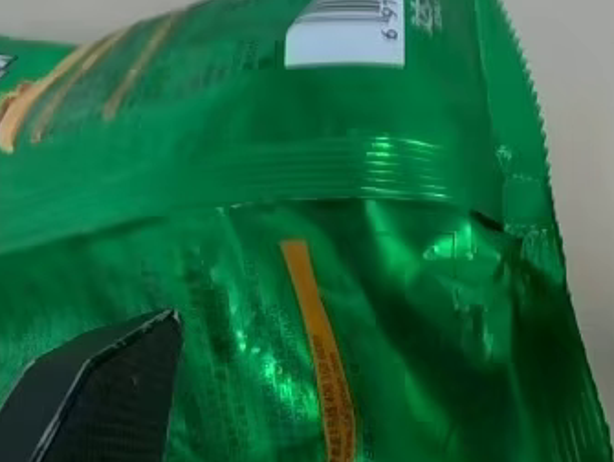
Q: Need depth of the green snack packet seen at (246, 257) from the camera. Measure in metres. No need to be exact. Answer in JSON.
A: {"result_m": 0.11}
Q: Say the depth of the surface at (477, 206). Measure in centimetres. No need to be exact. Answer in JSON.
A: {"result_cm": 11}
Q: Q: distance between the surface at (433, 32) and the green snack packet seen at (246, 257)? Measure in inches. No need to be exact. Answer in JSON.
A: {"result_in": 2}
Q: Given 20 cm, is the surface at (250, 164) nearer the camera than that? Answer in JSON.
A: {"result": true}
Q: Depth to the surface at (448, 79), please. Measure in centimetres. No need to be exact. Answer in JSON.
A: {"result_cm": 12}
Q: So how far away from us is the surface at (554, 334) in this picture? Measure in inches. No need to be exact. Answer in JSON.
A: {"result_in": 4}
